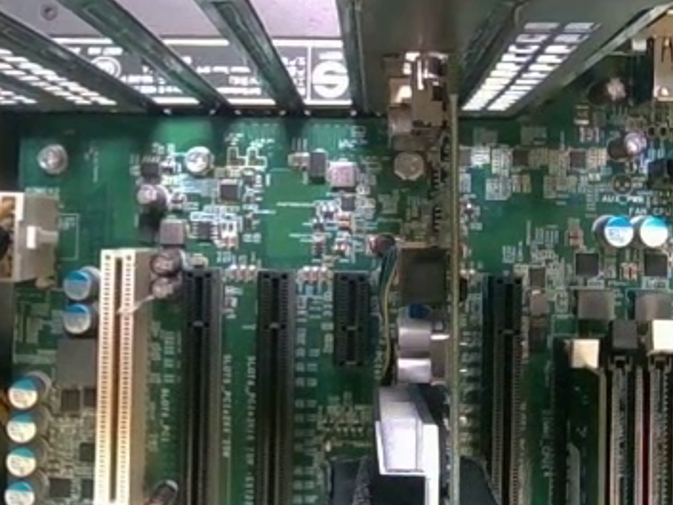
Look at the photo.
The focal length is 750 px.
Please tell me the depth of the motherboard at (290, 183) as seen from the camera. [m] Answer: The depth is 0.210 m.
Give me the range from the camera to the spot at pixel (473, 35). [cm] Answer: Somewhere near 12.2 cm.
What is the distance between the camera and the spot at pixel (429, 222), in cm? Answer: Depth: 20.8 cm.
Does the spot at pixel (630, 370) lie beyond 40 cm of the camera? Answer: no
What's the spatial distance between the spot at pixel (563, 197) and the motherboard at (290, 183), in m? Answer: About 0.076 m.
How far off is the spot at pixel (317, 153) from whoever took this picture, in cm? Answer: I'd estimate 20.9 cm.
